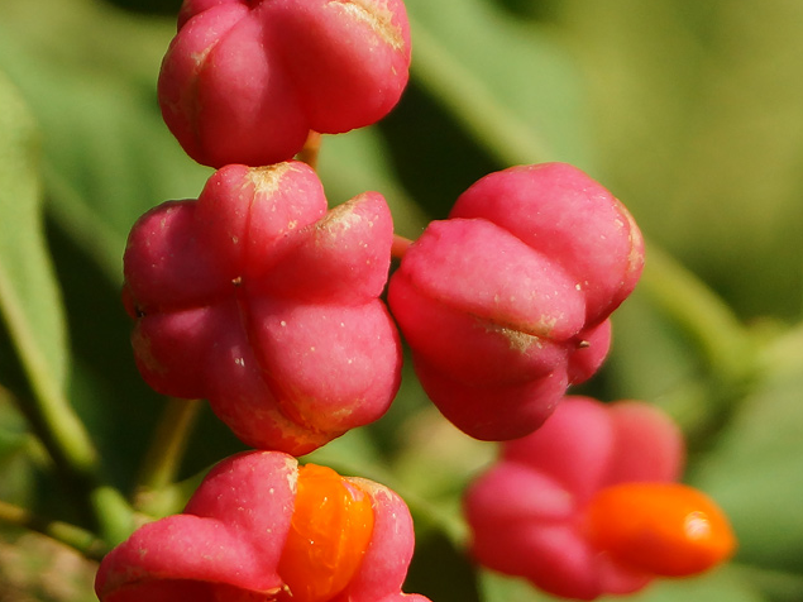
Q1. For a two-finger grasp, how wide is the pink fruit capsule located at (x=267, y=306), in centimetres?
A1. Around 1.3 cm across.

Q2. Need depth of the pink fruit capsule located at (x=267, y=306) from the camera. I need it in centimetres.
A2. The camera is 10.2 cm from the pink fruit capsule located at (x=267, y=306).

